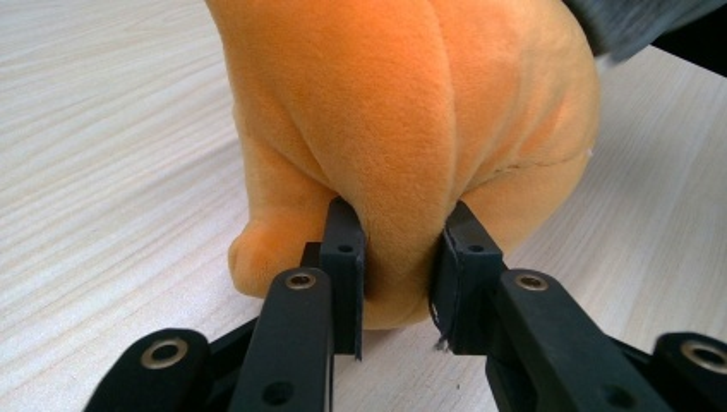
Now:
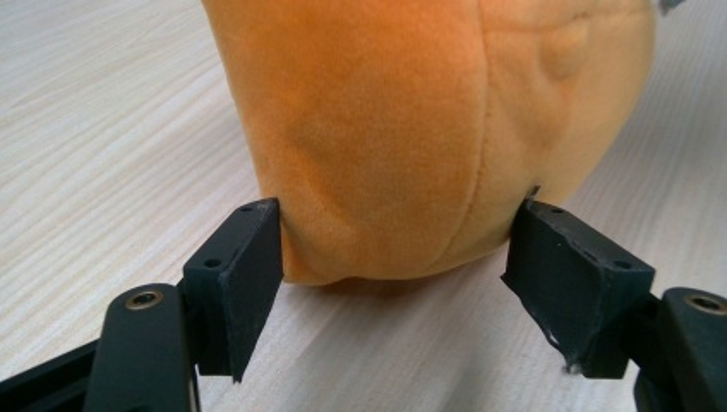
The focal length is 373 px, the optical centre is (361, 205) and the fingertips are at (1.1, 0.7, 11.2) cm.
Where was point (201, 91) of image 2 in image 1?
[189, 91]
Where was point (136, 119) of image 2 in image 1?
[119, 107]
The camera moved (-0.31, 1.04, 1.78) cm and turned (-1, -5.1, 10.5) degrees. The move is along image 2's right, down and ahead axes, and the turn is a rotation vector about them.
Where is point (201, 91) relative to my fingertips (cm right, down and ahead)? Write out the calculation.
In image 1: (189, 91)
Lens distortion: small
Without the rotation = (189, 91) rotated by (1, 5.1, -10.5) degrees = (209, 118)
Disparity in y = 118 - 91 = 27 px
Pixels from centre = 118 - 205 = -87 px
Depth = (focal length * move down - pixels from centre * move ahead) / disparity = (373 * 1.04 - (-87) * 1.78) / 27 = (387.92 - (-154.86)) / 27 = 542.78 / 27 = 20.1 cm
Right of the camera = (x - centre x) * depth / focal length = (201 - 361) * 20.1 / 373 = -8.6 cm
Down from the camera = (y - centre y) * depth / focal length = (91 - 205) * 20.1 / 373 = -6.1 cm
Offset = (right, down, depth) - fingertips = (-8.6, -6.1, 20.1) - (1.1, 0.7, 11.2) = (-9.7, -6.8, 8.9) cm
Is that point where the fingertips would close? no
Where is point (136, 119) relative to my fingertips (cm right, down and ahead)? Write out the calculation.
In image 1: (119, 107)
Lens distortion: small
Without the rotation = (119, 107) rotated by (1, 5.1, -10.5) degrees = (149, 146)
Disparity in y = 146 - 119 = 27 px
Pixels from centre = 146 - 205 = -59 px
Depth = (focal length * move down - pixels from centre * move ahead) / disparity = (373 * 1.04 - (-59) * 1.78) / 27 = (387.92 - (-105.02)) / 27 = 492.94 / 27 = 18.3 cm
Right of the camera: about -11.2 cm
Down from the camera: about -4.3 cm
Offset = (right, down, depth) - fingertips = (-11.2, -4.3, 18.3) - (1.1, 0.7, 11.2) = (-12.3, -5.0, 7.1) cm
Is that point where the fingertips would close? no
